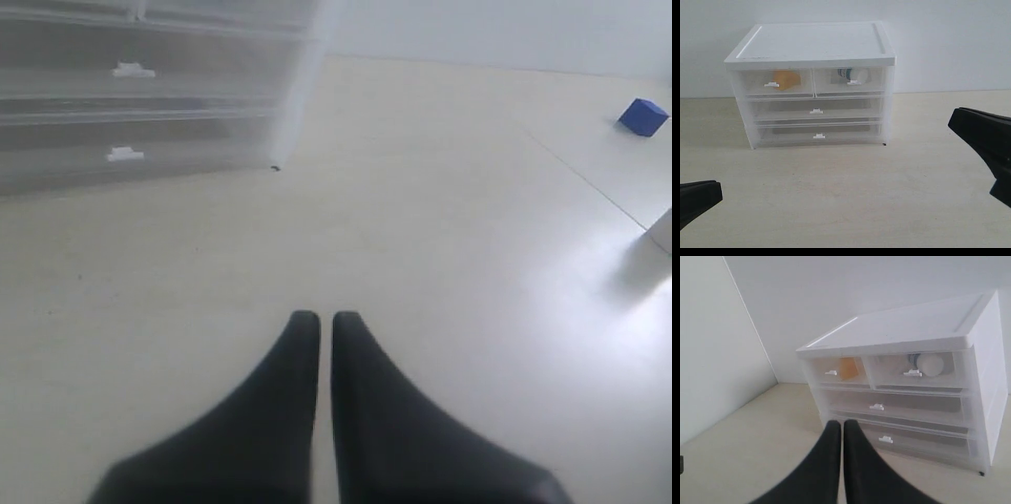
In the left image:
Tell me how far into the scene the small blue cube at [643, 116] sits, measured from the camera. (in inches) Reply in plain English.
43.7 inches from the camera.
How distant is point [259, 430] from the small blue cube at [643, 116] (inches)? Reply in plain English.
They're about 49.9 inches apart.
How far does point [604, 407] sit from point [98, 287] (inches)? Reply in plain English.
Approximately 16.8 inches.
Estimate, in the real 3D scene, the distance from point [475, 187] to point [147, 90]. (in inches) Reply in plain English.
approx 16.9 inches
